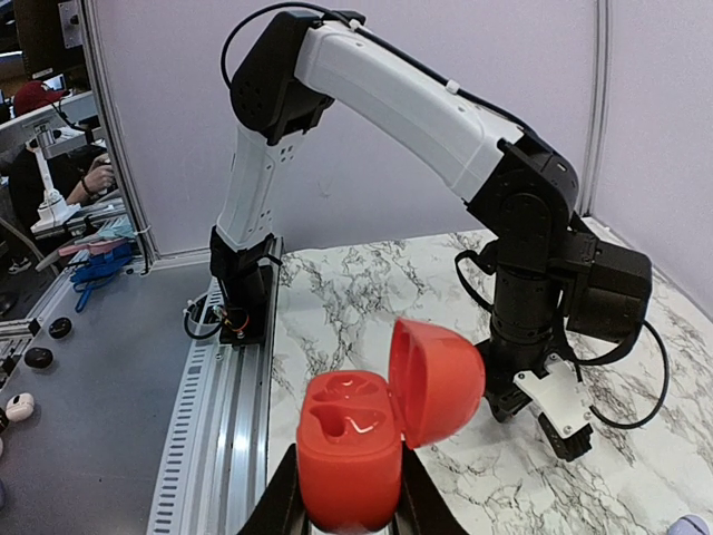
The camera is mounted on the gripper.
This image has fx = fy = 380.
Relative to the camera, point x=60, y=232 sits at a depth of 104 cm.
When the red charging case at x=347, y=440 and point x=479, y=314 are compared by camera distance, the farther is point x=479, y=314.
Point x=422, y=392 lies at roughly 7 cm from the camera.
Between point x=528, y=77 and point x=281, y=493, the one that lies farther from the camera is point x=528, y=77.
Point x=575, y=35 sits 62 cm from the camera.
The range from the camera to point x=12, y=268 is 258 cm.
